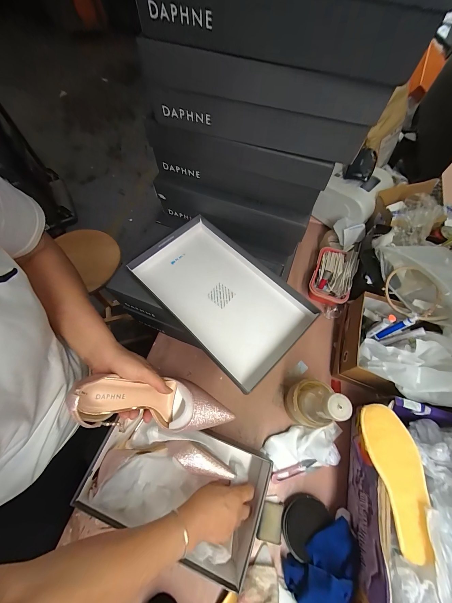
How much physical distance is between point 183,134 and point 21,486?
569 millimetres

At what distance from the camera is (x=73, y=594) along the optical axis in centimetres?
23.9

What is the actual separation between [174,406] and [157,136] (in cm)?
44.3

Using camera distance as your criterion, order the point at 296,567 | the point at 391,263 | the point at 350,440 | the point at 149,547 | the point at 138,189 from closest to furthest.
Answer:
the point at 149,547
the point at 296,567
the point at 350,440
the point at 391,263
the point at 138,189

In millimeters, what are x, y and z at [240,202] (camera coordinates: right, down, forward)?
(26, -180, 431)

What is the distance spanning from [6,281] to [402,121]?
1.02m

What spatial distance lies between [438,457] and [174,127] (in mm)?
648

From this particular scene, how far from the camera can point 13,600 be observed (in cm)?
21.7

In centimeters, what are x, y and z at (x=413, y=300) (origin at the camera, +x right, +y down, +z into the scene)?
(41.3, -0.1, 52.0)

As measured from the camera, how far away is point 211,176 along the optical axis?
1.380 ft

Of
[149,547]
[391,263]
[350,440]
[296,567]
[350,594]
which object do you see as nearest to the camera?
[149,547]

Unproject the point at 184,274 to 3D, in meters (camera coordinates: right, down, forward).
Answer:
(-0.081, -0.053, 0.464)

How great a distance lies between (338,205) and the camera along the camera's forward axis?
0.69m

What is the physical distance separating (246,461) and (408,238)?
641 mm

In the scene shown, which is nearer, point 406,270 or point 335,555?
point 335,555

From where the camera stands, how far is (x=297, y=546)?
410 millimetres

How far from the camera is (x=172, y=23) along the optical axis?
262 mm

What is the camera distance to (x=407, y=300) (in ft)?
1.71

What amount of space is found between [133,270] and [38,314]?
0.18 m

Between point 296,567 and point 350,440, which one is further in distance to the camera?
point 350,440

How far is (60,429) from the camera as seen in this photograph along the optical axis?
376 mm

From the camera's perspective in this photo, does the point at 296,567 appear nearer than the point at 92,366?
No

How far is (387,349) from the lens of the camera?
447 millimetres
